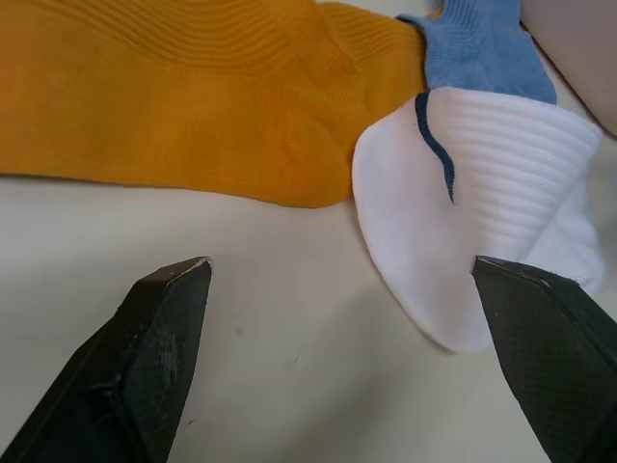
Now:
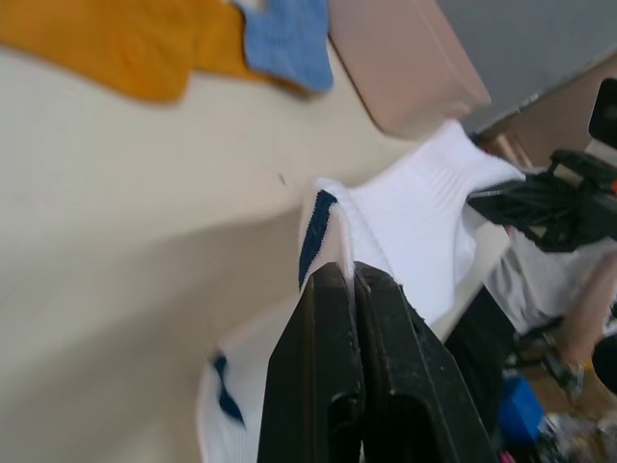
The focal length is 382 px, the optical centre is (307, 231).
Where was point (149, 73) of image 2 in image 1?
[320, 164]
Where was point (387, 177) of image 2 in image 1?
out of view
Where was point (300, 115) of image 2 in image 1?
hidden
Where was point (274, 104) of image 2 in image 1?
hidden
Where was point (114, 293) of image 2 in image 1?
out of view
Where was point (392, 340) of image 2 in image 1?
on the gripper
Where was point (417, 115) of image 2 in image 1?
out of view
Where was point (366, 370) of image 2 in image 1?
on the gripper
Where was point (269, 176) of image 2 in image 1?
hidden
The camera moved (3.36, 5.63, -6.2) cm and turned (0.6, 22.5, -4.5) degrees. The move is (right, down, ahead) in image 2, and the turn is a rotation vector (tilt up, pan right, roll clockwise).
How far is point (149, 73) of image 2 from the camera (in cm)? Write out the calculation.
Same point in image 1: (320, 164)
Lens distortion: small
Without the rotation = (320, 164) rotated by (-0.6, -22.5, 4.5) degrees = (170, 159)
Parallax in y = 159 − 73 = 86 px
Pixels from centre = 159 − 231 = -72 px
Depth = (focal length × move down − pixels from centre × move ahead) / parallax = (382 × 5.63 − (-72) × (-6.2)) / 86 = (2150.66 − 446.4) / 86 = 1704.26 / 86 = 19.8 cm
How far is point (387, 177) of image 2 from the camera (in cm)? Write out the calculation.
Same point in image 1: out of view, so can't triangulate
Depth ≈ 17.3 cm
